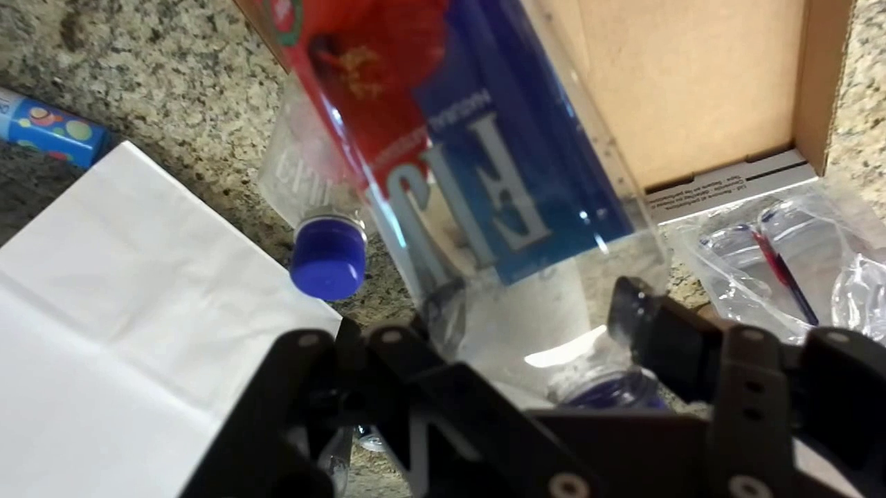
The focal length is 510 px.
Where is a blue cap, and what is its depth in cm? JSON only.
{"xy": [329, 259], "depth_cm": 20.8}
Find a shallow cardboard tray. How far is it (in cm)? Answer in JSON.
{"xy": [693, 90], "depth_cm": 37.9}
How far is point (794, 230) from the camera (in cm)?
46.6
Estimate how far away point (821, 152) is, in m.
0.385
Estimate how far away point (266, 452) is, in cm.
8.3
